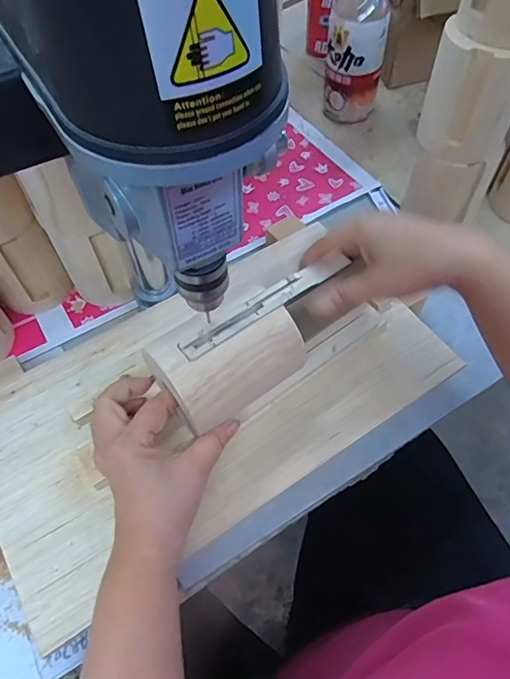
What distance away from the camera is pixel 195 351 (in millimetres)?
340

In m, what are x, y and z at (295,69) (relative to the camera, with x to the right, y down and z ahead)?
(0.062, -0.409, 0.748)

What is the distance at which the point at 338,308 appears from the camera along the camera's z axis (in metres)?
0.354

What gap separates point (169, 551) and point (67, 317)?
28.9 cm

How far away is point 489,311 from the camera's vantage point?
0.321 metres

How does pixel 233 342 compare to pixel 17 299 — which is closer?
pixel 233 342

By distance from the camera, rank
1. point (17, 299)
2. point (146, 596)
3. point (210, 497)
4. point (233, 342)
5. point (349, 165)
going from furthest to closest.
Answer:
1. point (349, 165)
2. point (17, 299)
3. point (210, 497)
4. point (233, 342)
5. point (146, 596)

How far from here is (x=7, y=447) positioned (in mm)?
396

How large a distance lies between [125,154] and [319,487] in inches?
12.49

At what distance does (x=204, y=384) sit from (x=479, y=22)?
352mm

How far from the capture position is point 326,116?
0.659 meters

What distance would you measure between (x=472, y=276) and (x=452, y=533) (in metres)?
0.363

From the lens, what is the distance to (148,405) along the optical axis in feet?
1.107

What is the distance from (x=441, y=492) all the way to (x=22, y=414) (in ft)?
1.501

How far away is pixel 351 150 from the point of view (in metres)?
0.634

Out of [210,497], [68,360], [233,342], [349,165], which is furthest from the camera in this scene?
[349,165]

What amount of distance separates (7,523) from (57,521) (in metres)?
0.036

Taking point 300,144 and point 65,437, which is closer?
point 65,437

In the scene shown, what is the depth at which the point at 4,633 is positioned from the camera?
0.354 metres

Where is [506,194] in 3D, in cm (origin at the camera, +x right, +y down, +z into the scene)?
(27.6, -15.9, 54.2)

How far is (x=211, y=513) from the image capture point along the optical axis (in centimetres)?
37.4

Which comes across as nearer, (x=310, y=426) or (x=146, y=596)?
(x=146, y=596)

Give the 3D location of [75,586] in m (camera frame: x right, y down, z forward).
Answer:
(-0.124, 0.171, 0.342)
